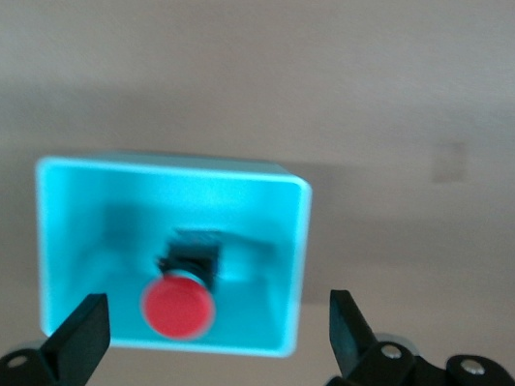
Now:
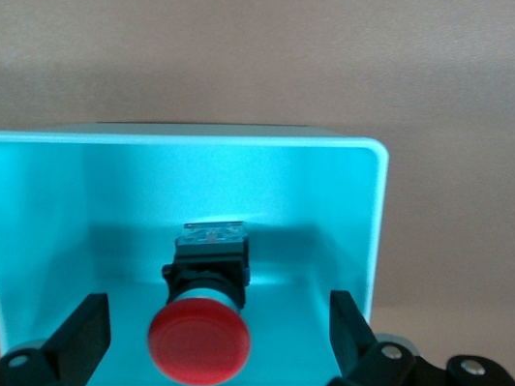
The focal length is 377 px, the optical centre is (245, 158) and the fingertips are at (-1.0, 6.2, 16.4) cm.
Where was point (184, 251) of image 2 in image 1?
[174, 248]
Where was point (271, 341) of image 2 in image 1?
[232, 319]
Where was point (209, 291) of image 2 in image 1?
[188, 274]
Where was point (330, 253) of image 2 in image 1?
[278, 259]
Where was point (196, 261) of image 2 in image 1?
[181, 255]
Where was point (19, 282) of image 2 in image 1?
[59, 264]
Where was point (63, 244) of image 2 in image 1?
[89, 240]
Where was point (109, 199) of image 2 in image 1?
[124, 209]
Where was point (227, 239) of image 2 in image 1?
[206, 243]
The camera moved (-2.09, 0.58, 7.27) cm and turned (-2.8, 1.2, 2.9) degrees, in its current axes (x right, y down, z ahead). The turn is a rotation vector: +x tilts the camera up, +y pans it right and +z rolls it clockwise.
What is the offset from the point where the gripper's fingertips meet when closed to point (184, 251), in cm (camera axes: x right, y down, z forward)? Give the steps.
In image 1: (174, 248)
Lens distortion: small
Without the rotation = (174, 248) rotated by (2.8, -1.2, -2.9) degrees = (171, 233)
Parallax in y = 233 - 251 = -18 px
Pixels from centre = 233 - 158 = 75 px
Depth = (focal length * move down - pixels from centre * move ahead) / parallax = (377 * 0.58 - 75 * 7.27) / (-18) = (218.66 - 545.25) / (-18) = -326.59 / (-18) = 18.1 cm
Right of the camera = (x - centre x) * depth / focal length = (184 - 245) * 18.1 / 377 = -2.9 cm
Down from the camera = (y - centre y) * depth / focal length = (251 - 158) * 18.1 / 377 = 4.5 cm
From the fingertips = (right, down, depth) - fingertips = (-2.9, 4.5, 18.1) - (-1.0, 6.2, 16.4) = (-1.9, -1.7, 1.7) cm
Between the fingers? no
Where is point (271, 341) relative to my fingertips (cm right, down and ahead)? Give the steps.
In image 1: (232, 319)
Lens distortion: small
Without the rotation = (232, 319) rotated by (2.8, -1.2, -2.9) degrees = (232, 298)
Parallax in y = 298 - 341 = -43 px
Pixels from centre = 298 - 158 = 140 px
Depth = (focal length * move down - pixels from centre * move ahead) / parallax = (377 * 0.58 - 140 * 7.27) / (-43) = (218.66 - 1017.8) / (-43) = -799.14 / (-43) = 18.6 cm
Right of the camera = (x - centre x) * depth / focal length = (271 - 245) * 18.6 / 377 = 1.3 cm
Down from the camera = (y - centre y) * depth / focal length = (341 - 158) * 18.6 / 377 = 9.0 cm
From the fingertips = (right, down, depth) - fingertips = (1.3, 9.0, 18.6) - (-1.0, 6.2, 16.4) = (2.3, 2.8, 2.2) cm
Between the fingers? no
